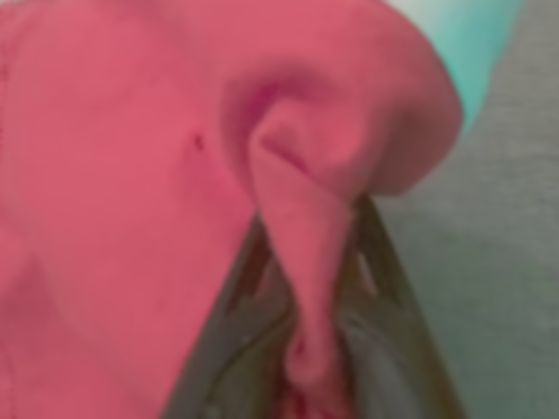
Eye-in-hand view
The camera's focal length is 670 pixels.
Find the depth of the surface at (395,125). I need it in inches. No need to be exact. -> around 3 inches
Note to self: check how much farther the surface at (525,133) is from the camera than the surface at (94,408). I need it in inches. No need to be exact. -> around 2 inches
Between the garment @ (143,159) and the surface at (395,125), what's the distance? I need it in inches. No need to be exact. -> around 2 inches
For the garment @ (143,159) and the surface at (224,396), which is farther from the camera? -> the garment @ (143,159)
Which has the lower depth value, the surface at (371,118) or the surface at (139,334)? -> the surface at (371,118)
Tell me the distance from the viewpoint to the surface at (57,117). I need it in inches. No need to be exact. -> around 6 inches
